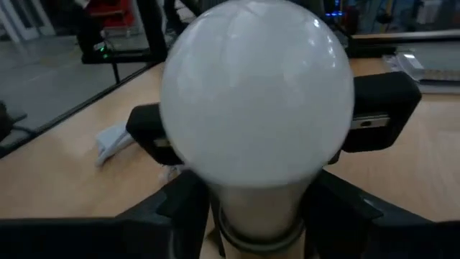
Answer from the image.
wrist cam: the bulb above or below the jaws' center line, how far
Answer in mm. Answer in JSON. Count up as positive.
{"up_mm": 42}
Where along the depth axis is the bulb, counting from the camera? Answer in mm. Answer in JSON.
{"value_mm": 57}
